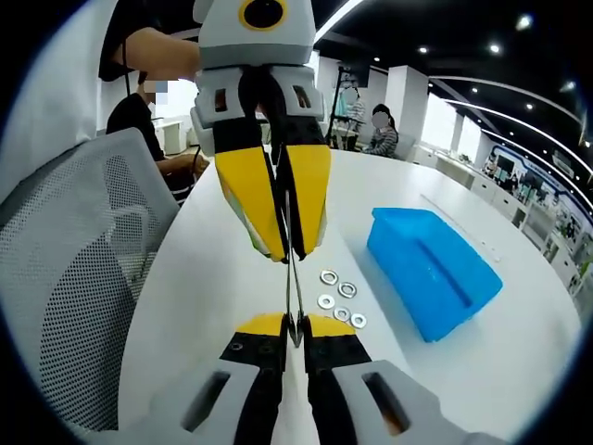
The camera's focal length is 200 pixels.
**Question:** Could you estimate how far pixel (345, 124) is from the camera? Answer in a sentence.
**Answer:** The depth is 207 centimetres.

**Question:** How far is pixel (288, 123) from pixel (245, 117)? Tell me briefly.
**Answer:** ~2 centimetres

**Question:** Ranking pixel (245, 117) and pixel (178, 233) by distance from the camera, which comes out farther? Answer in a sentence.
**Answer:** Pixel (178, 233) lies farther out.

